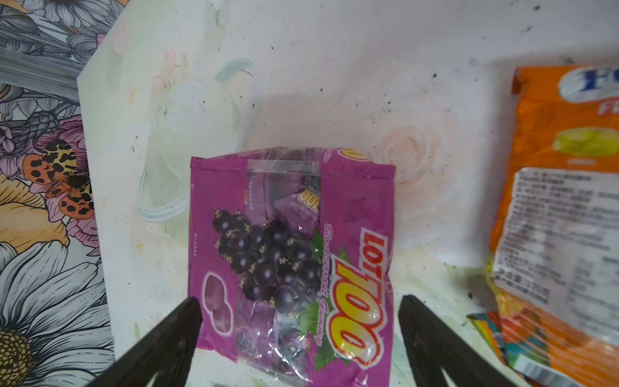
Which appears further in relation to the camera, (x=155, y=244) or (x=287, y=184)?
(x=155, y=244)

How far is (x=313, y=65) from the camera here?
18.0 cm

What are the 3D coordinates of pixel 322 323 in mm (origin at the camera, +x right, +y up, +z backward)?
(11, -70, -118)

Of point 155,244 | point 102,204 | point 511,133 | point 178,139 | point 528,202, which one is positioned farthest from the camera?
point 102,204

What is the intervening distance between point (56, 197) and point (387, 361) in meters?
0.59

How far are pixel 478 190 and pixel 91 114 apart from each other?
23.08 inches

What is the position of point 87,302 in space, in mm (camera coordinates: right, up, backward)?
(-408, -209, -413)

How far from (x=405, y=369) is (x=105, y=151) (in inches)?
20.10

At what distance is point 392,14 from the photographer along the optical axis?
0.490ft

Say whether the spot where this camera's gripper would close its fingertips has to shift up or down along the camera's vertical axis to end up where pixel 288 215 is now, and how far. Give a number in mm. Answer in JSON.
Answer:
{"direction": "up", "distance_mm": 35}

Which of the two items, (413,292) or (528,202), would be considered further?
(413,292)

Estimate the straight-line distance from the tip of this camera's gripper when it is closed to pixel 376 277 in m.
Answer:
0.04

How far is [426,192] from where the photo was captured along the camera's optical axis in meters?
0.14

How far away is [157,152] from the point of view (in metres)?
0.30

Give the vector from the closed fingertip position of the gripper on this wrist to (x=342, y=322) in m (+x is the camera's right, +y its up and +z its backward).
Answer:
(0.022, -0.016, -0.020)

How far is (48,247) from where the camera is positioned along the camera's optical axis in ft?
1.27

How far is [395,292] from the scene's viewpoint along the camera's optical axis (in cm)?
15.5

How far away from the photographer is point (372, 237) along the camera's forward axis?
4.21 inches

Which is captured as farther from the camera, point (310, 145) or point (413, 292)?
point (310, 145)

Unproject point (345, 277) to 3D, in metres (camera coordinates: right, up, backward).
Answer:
(0.022, -0.044, -0.113)

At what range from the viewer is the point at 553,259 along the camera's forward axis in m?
0.09

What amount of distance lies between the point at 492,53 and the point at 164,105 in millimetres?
336

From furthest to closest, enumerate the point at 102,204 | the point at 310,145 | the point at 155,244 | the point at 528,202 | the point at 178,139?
the point at 102,204 > the point at 155,244 > the point at 178,139 > the point at 310,145 > the point at 528,202

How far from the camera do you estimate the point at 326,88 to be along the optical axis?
0.17 m

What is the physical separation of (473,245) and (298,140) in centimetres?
14.1

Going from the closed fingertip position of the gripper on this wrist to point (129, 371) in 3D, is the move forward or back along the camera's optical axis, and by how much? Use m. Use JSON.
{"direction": "back", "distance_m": 0.036}

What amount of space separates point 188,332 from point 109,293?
45.2 cm
